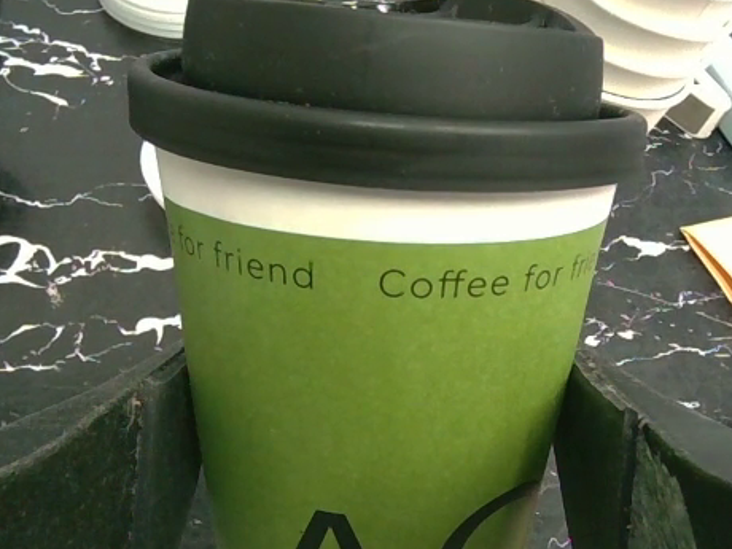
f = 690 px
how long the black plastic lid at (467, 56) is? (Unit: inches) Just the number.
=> 2.4
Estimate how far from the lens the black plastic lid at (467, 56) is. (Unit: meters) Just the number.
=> 0.089
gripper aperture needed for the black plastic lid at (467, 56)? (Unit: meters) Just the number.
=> 0.013
